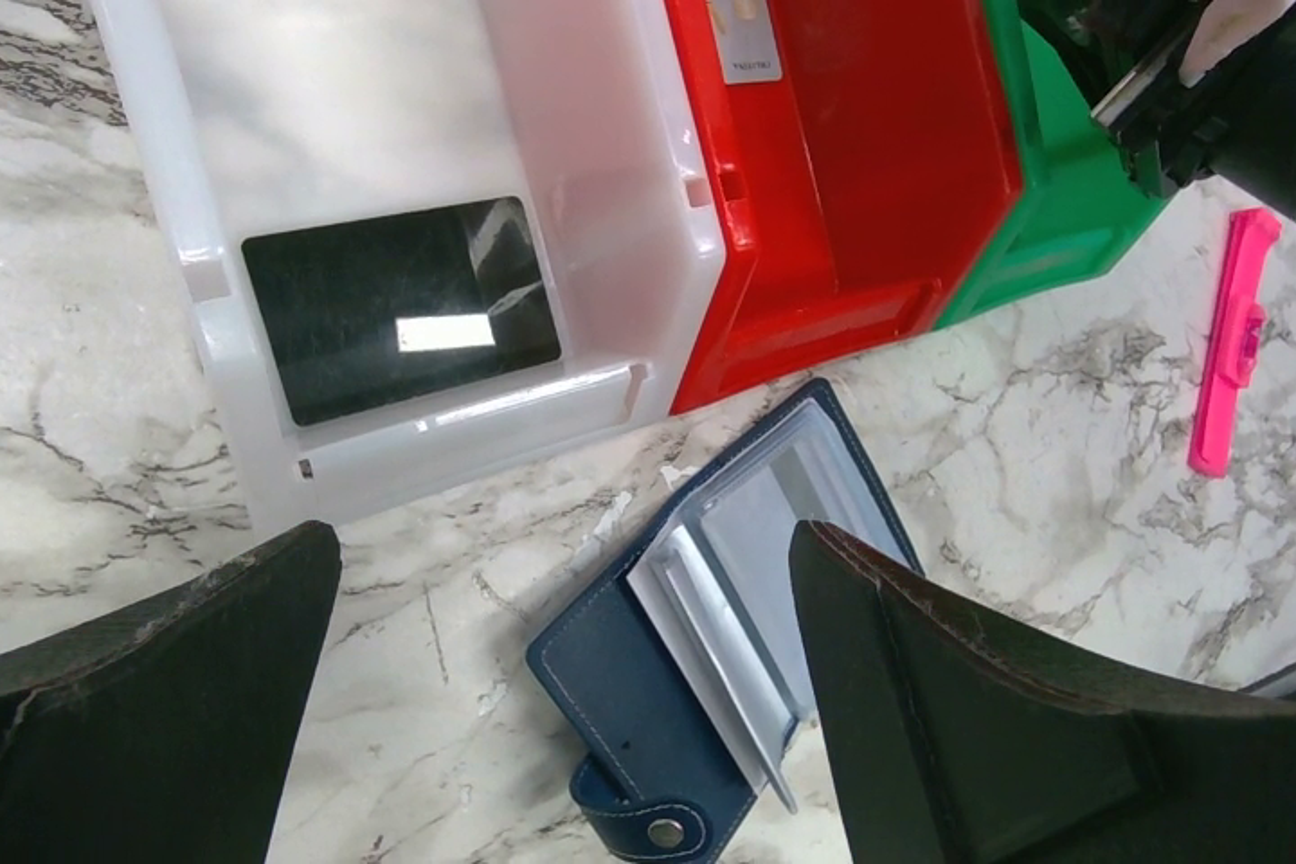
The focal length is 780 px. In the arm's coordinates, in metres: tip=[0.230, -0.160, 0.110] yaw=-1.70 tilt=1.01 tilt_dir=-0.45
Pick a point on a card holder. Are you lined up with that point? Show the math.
Card holder: pixel (647, 742)
Where the gripper would land if lowered vertically: (432, 522)
Error right in the image ≈ 0.065 m
Error up in the image ≈ -0.070 m
Image right, in the arm's axes = (cos(yaw), sin(yaw)) = (cos(-1.70), sin(-1.70)) = (-0.129, -0.992)
Image up, in the arm's axes = (-sin(yaw), cos(yaw)) = (0.992, -0.129)
Move = error right × image right + error up × image up = 0.065 × (-0.129, -0.992) + (-0.070) × (0.992, -0.129) = (-0.078, -0.055) m
Target = tip + move = (0.230, -0.160) + (-0.078, -0.055) = (0.152, -0.215) m
Distance to move = √((-0.078)² + (-0.055)²) = 0.095 m
Lined up (within 0.02 m)? 0.095 ≥ 0.02, so no
